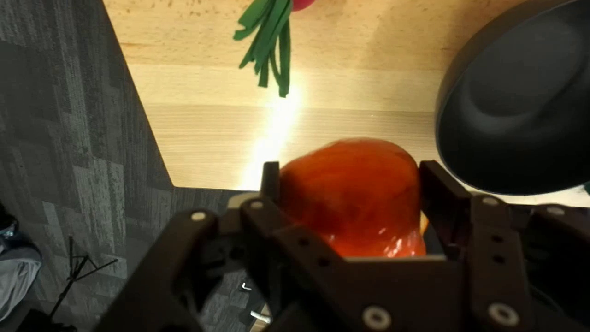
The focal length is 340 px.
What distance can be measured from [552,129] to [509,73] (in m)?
0.071

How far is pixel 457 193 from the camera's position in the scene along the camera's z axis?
0.430 feet

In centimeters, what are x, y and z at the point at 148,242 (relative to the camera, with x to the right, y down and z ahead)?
(-92.3, 46.4, 210.8)

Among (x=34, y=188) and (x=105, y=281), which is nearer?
(x=34, y=188)

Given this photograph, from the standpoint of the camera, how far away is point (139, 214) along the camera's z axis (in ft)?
6.304

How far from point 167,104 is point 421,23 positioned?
248 millimetres

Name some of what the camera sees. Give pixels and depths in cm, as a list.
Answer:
- apple (352,198): 13.9 cm

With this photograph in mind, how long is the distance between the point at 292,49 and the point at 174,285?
0.251 m

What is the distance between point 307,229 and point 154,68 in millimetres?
282

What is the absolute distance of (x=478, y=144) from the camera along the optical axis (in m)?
0.316

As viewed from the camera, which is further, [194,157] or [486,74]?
[194,157]

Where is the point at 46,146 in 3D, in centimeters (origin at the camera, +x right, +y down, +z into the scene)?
(-118.5, -10.2, 160.8)

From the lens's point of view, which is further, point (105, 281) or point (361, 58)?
point (105, 281)

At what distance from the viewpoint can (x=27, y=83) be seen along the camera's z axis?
1.371 metres

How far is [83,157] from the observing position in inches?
64.59

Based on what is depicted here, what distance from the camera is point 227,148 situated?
0.376 meters

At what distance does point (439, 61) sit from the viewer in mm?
290

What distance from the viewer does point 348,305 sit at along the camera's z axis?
6.9 centimetres
